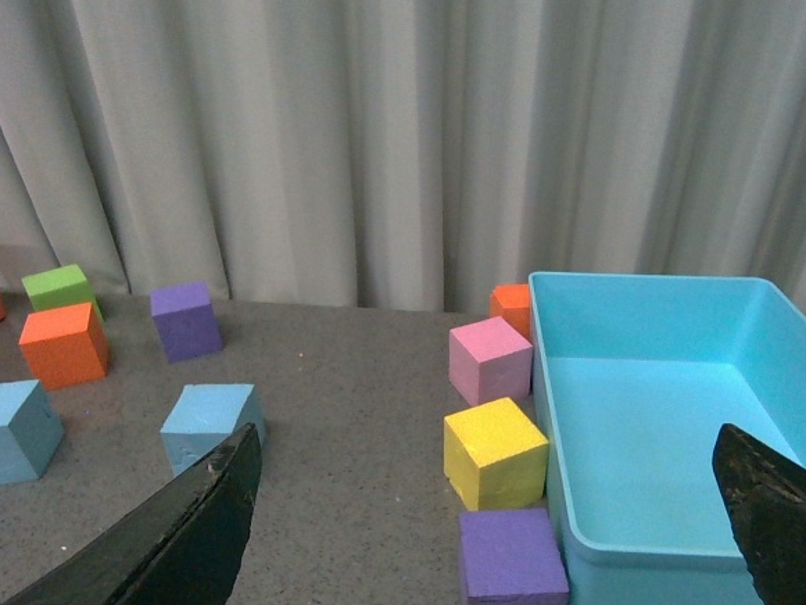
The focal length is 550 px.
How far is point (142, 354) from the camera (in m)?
0.621
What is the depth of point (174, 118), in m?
0.595
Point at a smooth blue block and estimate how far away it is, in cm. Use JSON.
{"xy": [24, 432], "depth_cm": 44.8}
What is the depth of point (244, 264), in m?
0.715
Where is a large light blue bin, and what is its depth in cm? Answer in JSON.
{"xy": [649, 360], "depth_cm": 60.1}
